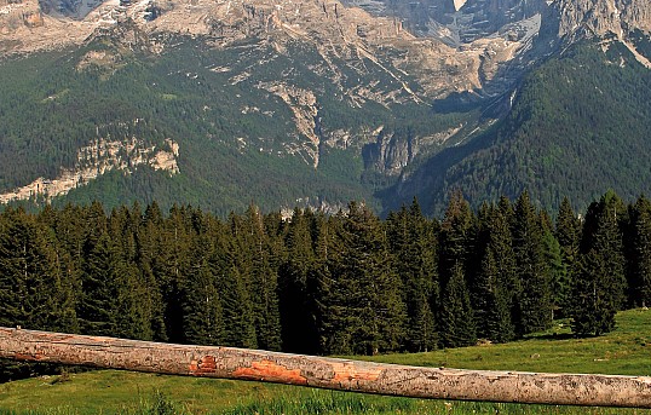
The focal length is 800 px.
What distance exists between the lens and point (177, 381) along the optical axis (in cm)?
5581

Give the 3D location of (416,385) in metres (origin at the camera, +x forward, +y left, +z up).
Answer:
(11.15, -1.30, -2.40)

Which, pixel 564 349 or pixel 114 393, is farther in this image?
pixel 564 349

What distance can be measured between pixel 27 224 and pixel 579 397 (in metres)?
68.9

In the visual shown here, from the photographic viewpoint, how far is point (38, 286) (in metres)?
75.1

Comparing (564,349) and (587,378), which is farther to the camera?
(564,349)

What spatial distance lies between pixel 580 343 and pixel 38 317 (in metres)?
47.5

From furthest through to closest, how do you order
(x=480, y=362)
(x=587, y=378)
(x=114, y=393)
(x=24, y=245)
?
(x=24, y=245)
(x=480, y=362)
(x=114, y=393)
(x=587, y=378)

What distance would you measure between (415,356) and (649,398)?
171ft

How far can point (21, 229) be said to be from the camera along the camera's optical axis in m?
74.0

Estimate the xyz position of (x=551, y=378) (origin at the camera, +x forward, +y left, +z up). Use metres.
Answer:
(11.03, -3.15, -2.37)

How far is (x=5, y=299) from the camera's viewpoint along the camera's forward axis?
241ft

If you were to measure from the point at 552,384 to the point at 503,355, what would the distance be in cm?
5687

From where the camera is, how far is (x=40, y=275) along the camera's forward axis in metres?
75.2

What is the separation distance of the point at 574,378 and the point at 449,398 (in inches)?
68.2

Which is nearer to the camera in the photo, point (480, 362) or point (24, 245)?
point (480, 362)

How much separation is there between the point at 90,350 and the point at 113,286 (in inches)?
2960

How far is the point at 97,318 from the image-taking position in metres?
85.3

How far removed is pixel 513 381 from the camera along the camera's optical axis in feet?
36.4

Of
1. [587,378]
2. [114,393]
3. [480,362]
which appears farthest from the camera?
[480,362]

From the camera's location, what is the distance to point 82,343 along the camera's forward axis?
11.6 m

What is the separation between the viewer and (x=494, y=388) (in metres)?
11.1

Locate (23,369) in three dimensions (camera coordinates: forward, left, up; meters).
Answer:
(76.34, 24.94, -13.43)
